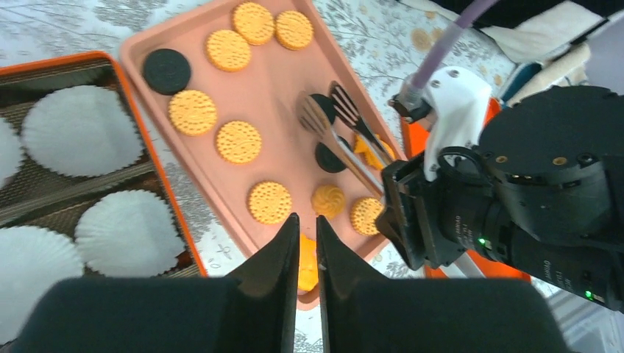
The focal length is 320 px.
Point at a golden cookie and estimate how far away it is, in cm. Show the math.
Location: (191, 104)
Edges: (168, 112), (216, 112)
Apparent size = 216 − 168 = 48 px
Actual size ≈ 4.7 cm
Depth = focal length × actual size / apparent size = 320 × 4.7 / 48 = 31.3 cm
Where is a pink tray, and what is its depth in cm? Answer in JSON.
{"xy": [254, 93], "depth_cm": 36.4}
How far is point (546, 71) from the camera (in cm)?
54.1
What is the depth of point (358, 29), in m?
0.45
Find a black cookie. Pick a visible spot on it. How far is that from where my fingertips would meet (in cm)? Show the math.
Where the fingertips would meet: at (309, 219), depth ≈ 14.9 cm
Black cookie: at (165, 65), depth ≈ 31.7 cm
Forward = object depth − fingertip depth = 31.7 − 14.9 = 16.8 cm
Right of the fingertips ≈ -14.7 cm
Down from the fingertips ≈ -13.4 cm
Straight-line distance = √(forward² + right² + down²) = √(16.8² + (-14.7)² + (-13.4)²) = 26.0 cm
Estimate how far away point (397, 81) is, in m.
0.47
